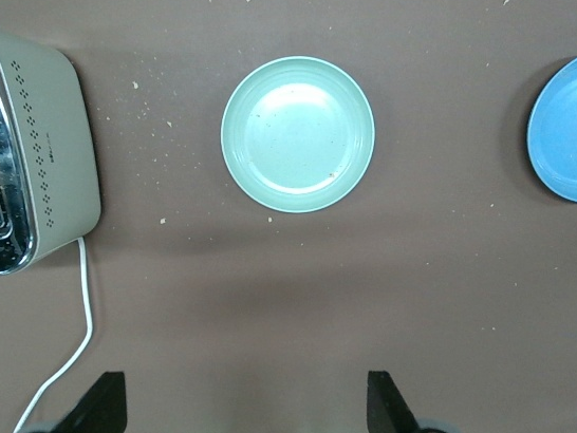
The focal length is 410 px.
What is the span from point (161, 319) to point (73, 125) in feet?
0.982

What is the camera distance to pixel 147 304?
0.599m

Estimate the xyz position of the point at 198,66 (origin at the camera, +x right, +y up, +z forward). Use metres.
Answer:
(-0.118, 0.195, 0.531)

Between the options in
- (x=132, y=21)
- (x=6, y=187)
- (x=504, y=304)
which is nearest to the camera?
(x=6, y=187)

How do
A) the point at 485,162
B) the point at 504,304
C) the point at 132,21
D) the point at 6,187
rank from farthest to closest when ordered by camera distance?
the point at 504,304 > the point at 485,162 > the point at 132,21 > the point at 6,187

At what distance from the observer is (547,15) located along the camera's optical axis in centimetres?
53.3

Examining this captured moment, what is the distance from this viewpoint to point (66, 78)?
0.484 m

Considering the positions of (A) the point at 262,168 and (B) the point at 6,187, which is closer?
(B) the point at 6,187

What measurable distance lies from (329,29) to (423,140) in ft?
0.631

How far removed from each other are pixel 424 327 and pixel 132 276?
1.451ft

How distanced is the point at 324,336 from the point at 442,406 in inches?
8.98

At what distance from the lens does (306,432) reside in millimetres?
656

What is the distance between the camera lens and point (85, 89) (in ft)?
1.742

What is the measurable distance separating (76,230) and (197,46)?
0.910ft

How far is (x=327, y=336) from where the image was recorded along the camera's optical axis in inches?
24.38

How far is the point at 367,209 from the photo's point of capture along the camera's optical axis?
0.579 meters

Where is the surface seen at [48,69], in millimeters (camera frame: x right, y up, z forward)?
(-267, 164, 446)

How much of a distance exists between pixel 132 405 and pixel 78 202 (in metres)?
0.353

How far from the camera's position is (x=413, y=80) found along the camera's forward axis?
1.786 feet

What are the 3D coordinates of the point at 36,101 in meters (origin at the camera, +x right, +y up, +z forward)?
(-0.260, 0.118, 0.413)

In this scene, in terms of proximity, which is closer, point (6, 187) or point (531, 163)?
point (6, 187)

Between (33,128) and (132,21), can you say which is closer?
(33,128)

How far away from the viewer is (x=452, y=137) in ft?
1.843
